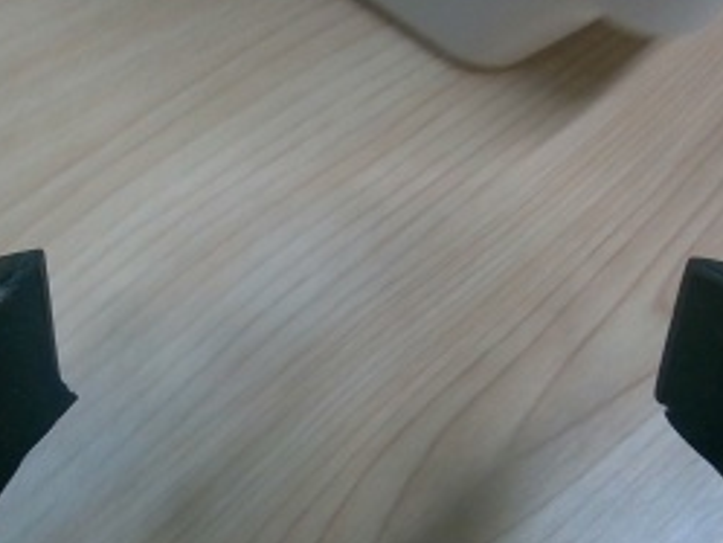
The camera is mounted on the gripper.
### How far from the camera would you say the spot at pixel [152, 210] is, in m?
0.152

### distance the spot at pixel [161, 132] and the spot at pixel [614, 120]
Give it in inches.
4.8

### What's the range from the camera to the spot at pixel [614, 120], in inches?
7.0

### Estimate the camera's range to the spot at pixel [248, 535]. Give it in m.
0.119

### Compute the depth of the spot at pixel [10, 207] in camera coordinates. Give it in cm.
15.0

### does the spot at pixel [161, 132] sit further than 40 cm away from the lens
no

